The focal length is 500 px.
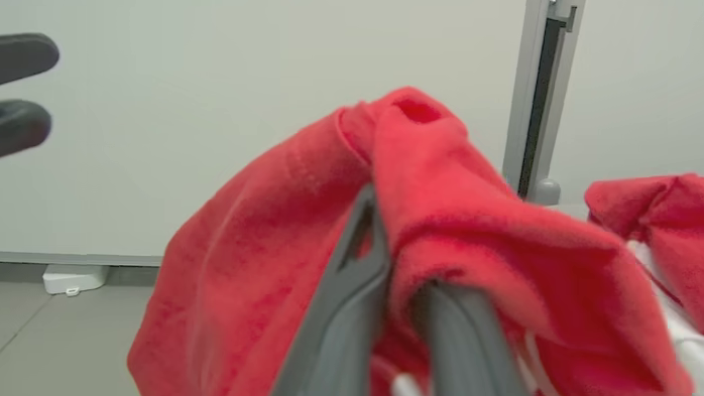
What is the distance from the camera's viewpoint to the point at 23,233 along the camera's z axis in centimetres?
86.1

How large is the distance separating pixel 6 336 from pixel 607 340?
96.0 cm

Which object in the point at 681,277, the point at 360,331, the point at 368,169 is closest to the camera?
the point at 360,331

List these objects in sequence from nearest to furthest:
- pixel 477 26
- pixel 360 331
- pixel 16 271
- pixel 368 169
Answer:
pixel 360 331
pixel 368 169
pixel 477 26
pixel 16 271

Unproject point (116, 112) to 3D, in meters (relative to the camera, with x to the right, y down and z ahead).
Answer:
(-0.337, -0.124, 0.740)

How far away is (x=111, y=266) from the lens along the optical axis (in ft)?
3.175

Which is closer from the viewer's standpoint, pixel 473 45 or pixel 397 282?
pixel 397 282

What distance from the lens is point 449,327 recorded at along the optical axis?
6.8cm

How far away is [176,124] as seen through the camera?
74.3 cm

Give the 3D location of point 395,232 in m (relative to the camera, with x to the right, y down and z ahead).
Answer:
(0.007, 0.005, 0.080)

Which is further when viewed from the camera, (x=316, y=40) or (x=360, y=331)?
(x=316, y=40)

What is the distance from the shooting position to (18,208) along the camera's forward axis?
32.94 inches

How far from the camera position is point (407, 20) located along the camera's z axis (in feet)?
2.101

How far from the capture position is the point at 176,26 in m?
0.671

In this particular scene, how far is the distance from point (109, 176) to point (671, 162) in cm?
86.3

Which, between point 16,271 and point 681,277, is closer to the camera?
point 681,277

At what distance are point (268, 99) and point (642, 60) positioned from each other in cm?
52.7

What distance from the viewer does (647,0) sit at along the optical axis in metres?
0.596

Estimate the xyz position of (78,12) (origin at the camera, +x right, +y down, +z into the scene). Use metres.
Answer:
(-0.360, -0.245, 0.671)

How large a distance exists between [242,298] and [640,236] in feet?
0.920

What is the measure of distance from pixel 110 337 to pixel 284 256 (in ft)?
2.661

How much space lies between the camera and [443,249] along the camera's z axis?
76 millimetres

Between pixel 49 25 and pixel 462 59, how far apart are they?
21.74 inches
